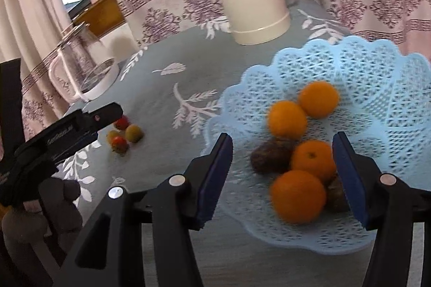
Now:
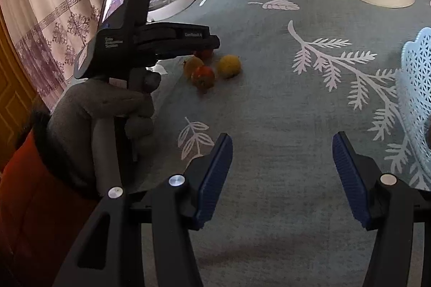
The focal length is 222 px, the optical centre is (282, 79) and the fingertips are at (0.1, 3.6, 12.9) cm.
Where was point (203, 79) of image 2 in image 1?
[118, 147]
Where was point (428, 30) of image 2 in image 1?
[256, 67]
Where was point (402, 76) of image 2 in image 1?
[221, 118]
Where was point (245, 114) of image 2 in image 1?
[142, 168]
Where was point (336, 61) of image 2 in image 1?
[202, 111]
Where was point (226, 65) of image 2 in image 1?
[130, 133]
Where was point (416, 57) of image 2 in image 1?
[245, 96]
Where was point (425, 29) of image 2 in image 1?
[252, 67]
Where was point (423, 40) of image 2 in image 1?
[251, 78]
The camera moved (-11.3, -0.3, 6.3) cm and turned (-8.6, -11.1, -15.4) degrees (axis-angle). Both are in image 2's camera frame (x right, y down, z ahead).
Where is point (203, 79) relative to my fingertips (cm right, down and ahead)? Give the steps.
Same point in image 1: (118, 147)
Lens distortion: too large to triangulate
Estimated depth ~ 23.5 cm
Right of the camera ~ -8.8 cm
Down from the camera ~ 0.0 cm
Offset = (right, down, depth) - fingertips = (-8.8, 0.0, 23.5) - (0.1, 3.6, 12.9) = (-8.9, -3.6, 10.6) cm
Is that point where the fingertips would close? no
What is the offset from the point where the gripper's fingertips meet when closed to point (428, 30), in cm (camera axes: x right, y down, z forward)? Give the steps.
Same point in image 1: (256, 67)
Lens distortion: too large to triangulate
Estimated depth ~ 17.4 cm
Right of the camera ~ 13.9 cm
Down from the camera ~ -4.7 cm
Offset = (right, down, depth) - fingertips = (13.9, -4.7, 17.4) - (0.1, 3.6, 12.9) = (13.8, -8.3, 4.5) cm
Is that point where the fingertips would close? no
